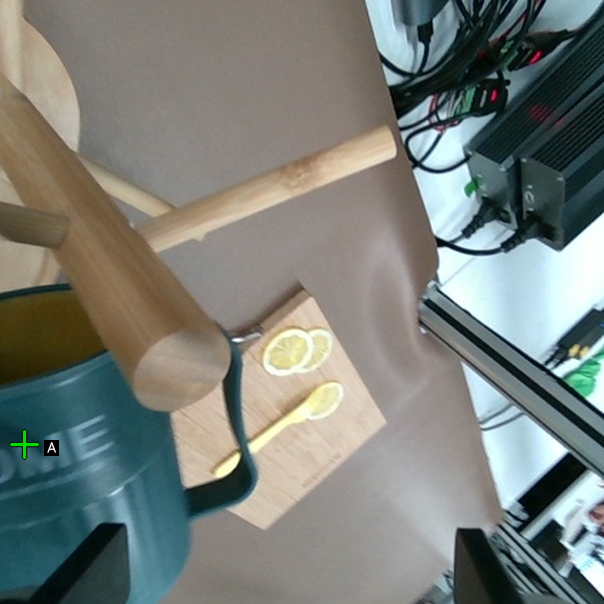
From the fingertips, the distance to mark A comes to 8.0 cm.
